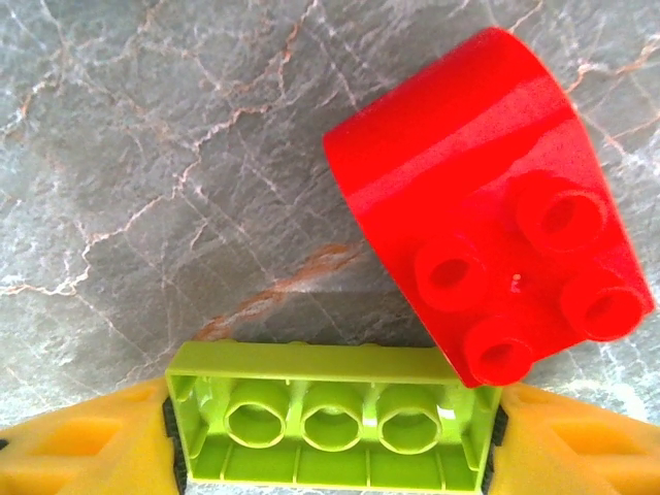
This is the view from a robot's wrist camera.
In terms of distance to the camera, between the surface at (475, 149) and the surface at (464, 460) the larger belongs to the surface at (464, 460).
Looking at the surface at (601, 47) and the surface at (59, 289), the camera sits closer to the surface at (601, 47).
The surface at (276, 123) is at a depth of seven centimetres.
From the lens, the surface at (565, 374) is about nine centimetres away.
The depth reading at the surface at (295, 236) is eight centimetres.
